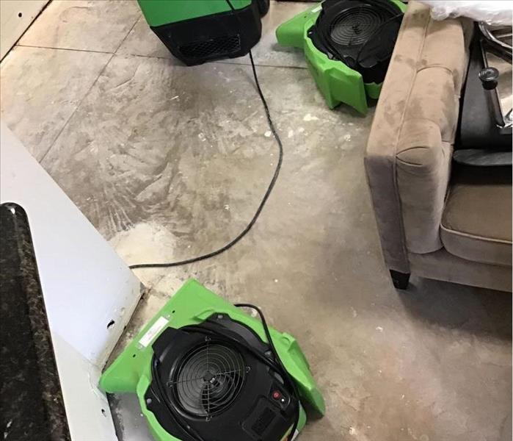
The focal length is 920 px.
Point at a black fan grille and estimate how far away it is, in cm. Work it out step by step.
Position in the image: (209, 379)
Edges: (183, 408), (235, 350)
Size in the image = √((235 − 183)² + (408 − 350)²) = 78 px
Real size ≈ 19.0 cm
Depth = focal length × real size / size in the image = 920 × 19.0 / 78 = 224.1 cm
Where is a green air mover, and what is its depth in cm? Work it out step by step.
Position in the image: (214, 373)
Edges: (122, 353), (322, 399)
Size in the image = √((322 − 122)² + (399 − 353)²) = 205 px
Real size ≈ 50.0 cm
Depth = focal length × real size / size in the image = 920 × 50.0 / 205 = 224.4 cm
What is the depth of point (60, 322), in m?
2.25
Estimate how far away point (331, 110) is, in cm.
293.1
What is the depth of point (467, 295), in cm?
244.7
